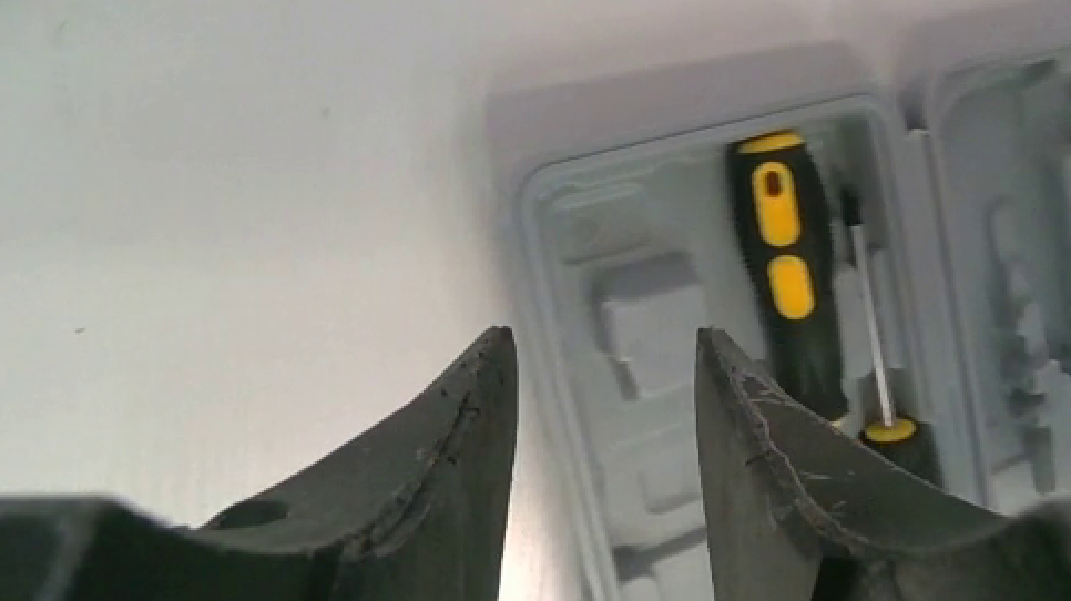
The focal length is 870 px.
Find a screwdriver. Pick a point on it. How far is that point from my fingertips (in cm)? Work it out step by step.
Where the fingertips would meet: at (603, 353), depth ≈ 14.9 cm
Screwdriver: at (774, 182), depth ≈ 23.2 cm
Forward = object depth − fingertip depth = 23.2 − 14.9 = 8.3 cm
Right of the fingertips ≈ 4.5 cm
Down from the fingertips ≈ -3.5 cm
Distance = √(forward² + right² + down²) = √(8.3² + 4.5² + (-3.5)²) = 10.1 cm
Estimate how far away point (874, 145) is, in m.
0.25
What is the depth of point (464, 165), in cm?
22.6
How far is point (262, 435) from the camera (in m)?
0.21
